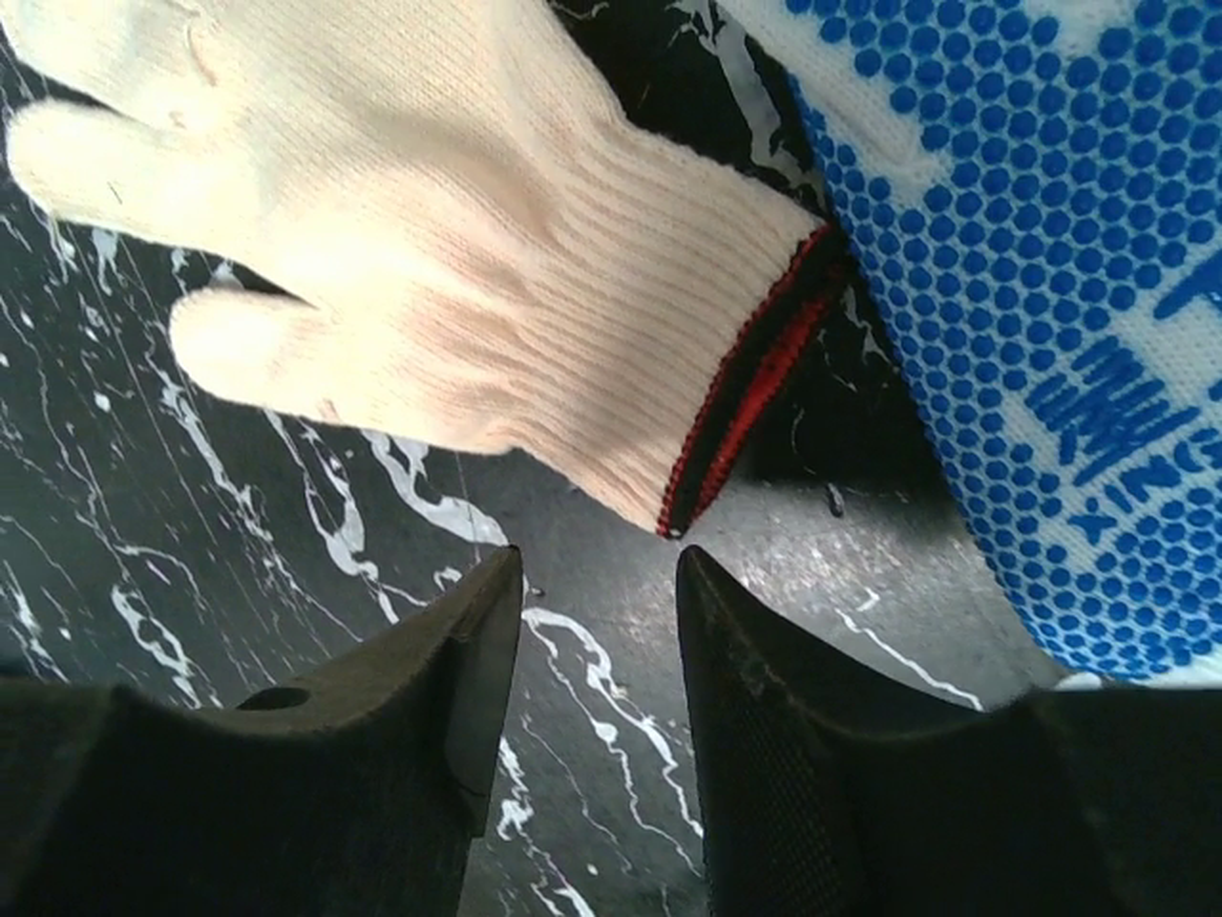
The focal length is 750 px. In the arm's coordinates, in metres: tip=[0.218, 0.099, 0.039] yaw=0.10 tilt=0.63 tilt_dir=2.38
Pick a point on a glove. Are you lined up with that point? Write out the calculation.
Glove: at (510, 268)
Spot straight below the gripper: (633, 530)
Error right in the image ≈ -0.027 m
Error up in the image ≈ 0.054 m
Image right, in the arm's axes = (cos(yaw), sin(yaw)) = (cos(0.10), sin(0.10)) = (0.995, 0.100)
Image up, in the arm's axes = (-sin(yaw), cos(yaw)) = (-0.100, 0.995)
Move = error right · image right + error up · image up = -0.027 · (0.995, 0.100) + 0.054 · (-0.100, 0.995) = (-0.032, 0.051) m
New position = tip + move = (0.218, 0.099) + (-0.032, 0.051) = (0.186, 0.150) m
Distance to move = √((-0.032)² + 0.051²) = 0.060 m
Lined up (within 0.02 m)? 0.060 ≥ 0.02, so no
